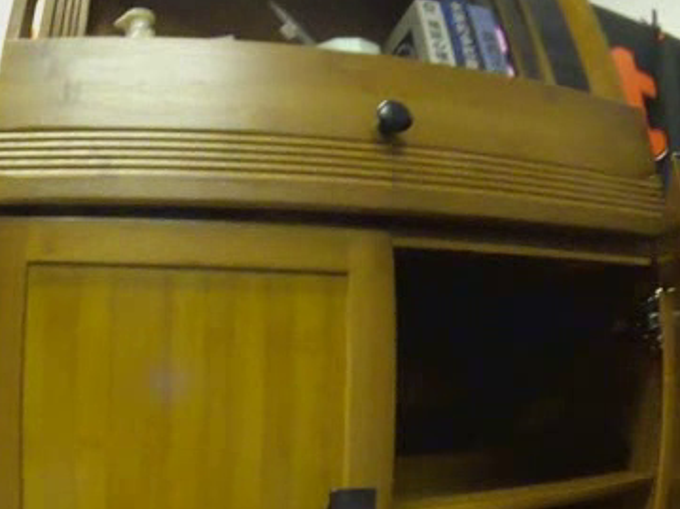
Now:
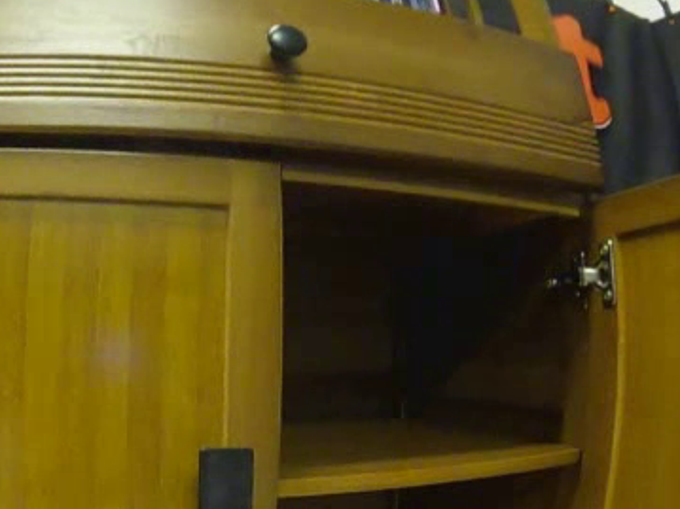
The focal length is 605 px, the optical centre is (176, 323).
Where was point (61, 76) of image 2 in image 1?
[191, 151]
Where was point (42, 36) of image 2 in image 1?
[168, 110]
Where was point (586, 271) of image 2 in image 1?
[652, 315]
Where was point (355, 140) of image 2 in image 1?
[454, 208]
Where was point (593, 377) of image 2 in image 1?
[658, 413]
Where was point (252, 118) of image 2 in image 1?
[365, 190]
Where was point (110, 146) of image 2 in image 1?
[240, 218]
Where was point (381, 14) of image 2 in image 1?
[468, 80]
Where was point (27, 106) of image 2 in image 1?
[163, 180]
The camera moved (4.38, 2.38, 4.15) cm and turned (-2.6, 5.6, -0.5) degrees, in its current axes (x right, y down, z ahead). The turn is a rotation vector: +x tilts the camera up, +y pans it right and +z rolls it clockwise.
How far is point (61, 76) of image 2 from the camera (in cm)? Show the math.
Match in image 1: (191, 151)
Lens distortion: too large to triangulate
Estimated depth ≈ 33.4 cm
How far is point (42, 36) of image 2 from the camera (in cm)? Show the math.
Match in image 1: (168, 110)
Lens distortion: too large to triangulate
Estimated depth ≈ 33.5 cm
